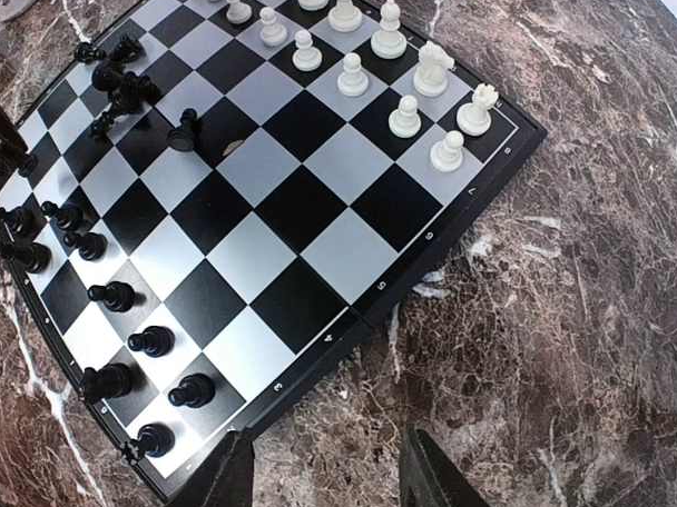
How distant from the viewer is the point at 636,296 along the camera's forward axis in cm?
17.5

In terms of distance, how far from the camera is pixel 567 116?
198 millimetres

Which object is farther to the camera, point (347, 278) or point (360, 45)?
point (360, 45)

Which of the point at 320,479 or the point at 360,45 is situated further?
the point at 360,45

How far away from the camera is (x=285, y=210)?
0.580ft

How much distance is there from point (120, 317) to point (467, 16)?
281mm

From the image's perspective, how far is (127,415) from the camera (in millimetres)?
162

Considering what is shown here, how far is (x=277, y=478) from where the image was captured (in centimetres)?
16.9

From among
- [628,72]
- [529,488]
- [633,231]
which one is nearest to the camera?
[529,488]

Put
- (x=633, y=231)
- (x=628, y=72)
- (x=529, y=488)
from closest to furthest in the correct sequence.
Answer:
(x=529, y=488) < (x=633, y=231) < (x=628, y=72)

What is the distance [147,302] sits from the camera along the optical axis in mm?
172

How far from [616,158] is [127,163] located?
0.959ft

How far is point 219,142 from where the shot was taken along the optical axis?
186mm

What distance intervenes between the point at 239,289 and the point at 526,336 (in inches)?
5.65

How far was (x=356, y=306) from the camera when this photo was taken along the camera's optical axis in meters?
0.167

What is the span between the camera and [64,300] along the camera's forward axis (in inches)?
6.85

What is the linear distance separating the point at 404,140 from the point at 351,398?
0.128 m

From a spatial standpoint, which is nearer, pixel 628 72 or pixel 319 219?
pixel 319 219

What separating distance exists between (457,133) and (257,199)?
97mm

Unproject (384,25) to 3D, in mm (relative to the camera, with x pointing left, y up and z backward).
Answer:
(-25, 117, -171)

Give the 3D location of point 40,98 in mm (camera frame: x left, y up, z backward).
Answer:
(219, 116, -206)

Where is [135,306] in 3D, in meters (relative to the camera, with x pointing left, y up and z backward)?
(0.102, -0.026, -0.172)

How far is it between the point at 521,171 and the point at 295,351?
0.152 metres
